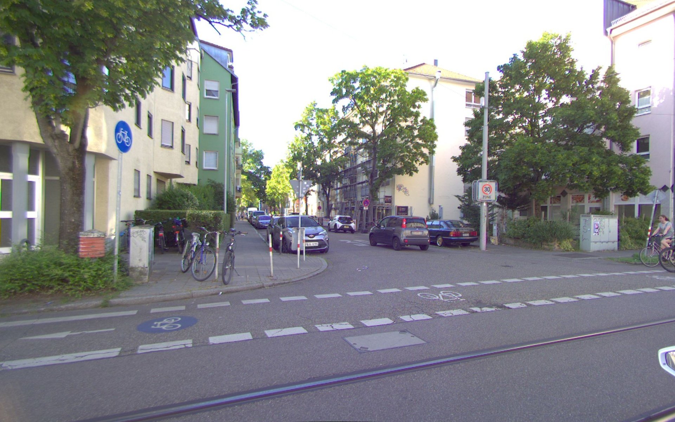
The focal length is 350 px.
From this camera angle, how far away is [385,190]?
113 ft

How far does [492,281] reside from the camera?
7.84 meters

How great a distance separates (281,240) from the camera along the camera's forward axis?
550 inches

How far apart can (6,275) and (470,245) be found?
16.3m

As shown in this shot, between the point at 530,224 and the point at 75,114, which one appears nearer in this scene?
the point at 75,114

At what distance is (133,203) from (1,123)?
5.88m

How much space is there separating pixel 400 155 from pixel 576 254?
16.1 meters

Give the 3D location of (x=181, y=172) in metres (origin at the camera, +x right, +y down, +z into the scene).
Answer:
(-8.57, -2.16, 18.76)

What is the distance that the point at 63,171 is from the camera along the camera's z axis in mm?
6309

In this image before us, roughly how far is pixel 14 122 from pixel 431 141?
2666cm

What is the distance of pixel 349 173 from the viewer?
142ft

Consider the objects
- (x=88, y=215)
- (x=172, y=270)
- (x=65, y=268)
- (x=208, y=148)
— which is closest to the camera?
(x=65, y=268)

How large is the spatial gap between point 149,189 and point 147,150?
1716 mm

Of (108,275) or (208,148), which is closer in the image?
(108,275)

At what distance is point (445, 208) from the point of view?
34319 mm

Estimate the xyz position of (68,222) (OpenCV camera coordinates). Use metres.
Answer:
(-5.03, 0.16, 6.42)

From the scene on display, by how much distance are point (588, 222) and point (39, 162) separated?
21392 mm

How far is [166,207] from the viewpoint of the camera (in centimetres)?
1352

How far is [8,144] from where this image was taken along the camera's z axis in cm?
832

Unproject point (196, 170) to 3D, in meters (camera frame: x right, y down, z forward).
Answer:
(-10.28, -2.95, 24.73)

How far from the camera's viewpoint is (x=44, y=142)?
6191 millimetres

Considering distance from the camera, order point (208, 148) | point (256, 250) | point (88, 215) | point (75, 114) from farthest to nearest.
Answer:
point (208, 148), point (256, 250), point (88, 215), point (75, 114)

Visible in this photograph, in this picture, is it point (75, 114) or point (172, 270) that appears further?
point (172, 270)
